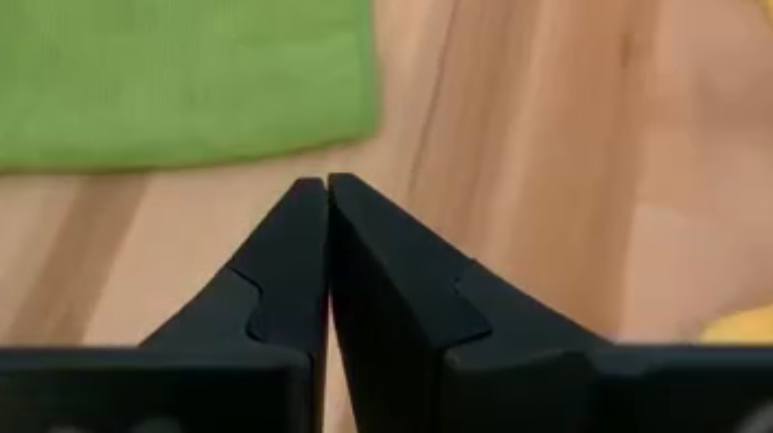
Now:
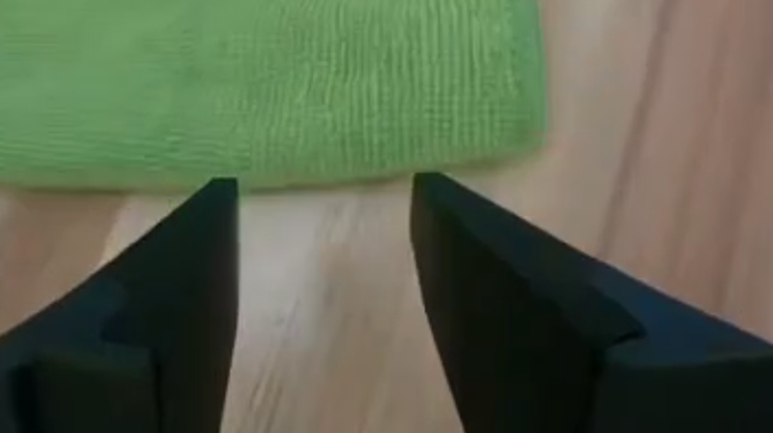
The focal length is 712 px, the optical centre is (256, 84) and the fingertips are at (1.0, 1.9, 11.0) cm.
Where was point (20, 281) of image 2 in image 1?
[91, 232]
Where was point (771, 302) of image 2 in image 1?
[495, 204]
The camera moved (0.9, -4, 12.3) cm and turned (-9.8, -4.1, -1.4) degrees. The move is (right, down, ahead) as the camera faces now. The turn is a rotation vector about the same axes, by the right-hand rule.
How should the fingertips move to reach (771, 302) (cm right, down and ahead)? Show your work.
Match in image 1: (495, 204)
Lens distortion: small
With the camera's turn undone = (495, 204) rotated by (9.8, 4.1, 1.4) degrees = (548, 89)
Parallax in x = 548 - 771 = -223 px
Pixels from centre = 548 - 256 = 292 px
Depth = (focal length × move right - pixels from centre × move ahead) / parallax = (712 × 0.9 - 292 × 12.3) / (-223) = (640.8 - 3591.6) / (-223) = -2950.8 / (-223) = 13.2 cm
Right of the camera ≈ 9.7 cm
Down from the camera ≈ 4.1 cm
From the fingertips = (right, down, depth) - fingertips = (9.7, 4.1, 13.2) - (1.0, 1.9, 11.0) = (8.7, 2.2, 2.2) cm
If I closed now, would that point be between the fingertips? no
